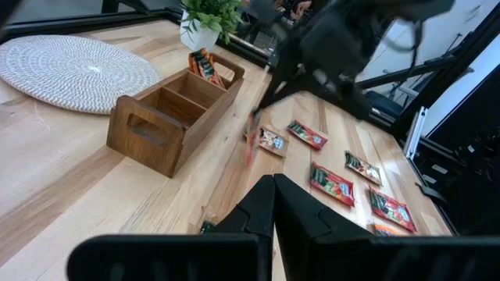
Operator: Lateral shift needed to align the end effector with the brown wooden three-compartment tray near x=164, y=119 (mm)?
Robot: 92 millimetres to the left, approximately.
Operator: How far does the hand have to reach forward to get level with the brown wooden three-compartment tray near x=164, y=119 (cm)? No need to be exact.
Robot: The brown wooden three-compartment tray near x=164, y=119: 13 centimetres.
